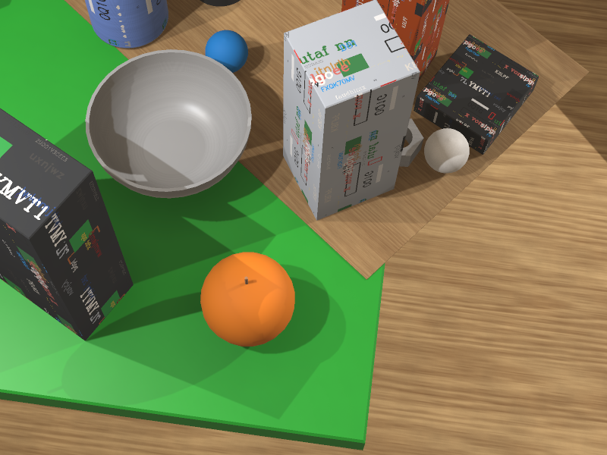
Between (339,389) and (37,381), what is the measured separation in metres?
0.245

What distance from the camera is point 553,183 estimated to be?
1767 millimetres

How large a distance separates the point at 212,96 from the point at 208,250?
145 millimetres

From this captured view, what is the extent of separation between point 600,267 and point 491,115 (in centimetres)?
89.1

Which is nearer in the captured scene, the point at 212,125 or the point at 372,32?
the point at 372,32

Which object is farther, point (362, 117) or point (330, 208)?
point (330, 208)

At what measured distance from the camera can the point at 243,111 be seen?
0.873 meters

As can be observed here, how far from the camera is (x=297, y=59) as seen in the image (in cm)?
72.7

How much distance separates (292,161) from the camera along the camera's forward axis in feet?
2.863

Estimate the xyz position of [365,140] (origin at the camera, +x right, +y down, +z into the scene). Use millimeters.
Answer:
(48, -68, 779)

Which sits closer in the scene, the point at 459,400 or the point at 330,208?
the point at 330,208

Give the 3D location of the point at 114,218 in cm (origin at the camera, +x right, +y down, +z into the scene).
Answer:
(-16.6, -0.8, 87.2)

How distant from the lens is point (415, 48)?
845 mm

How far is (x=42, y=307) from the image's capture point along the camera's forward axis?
0.826 meters

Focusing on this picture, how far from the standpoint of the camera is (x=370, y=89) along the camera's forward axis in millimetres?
713

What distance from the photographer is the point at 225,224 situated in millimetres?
872

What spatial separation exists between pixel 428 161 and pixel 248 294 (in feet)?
0.716
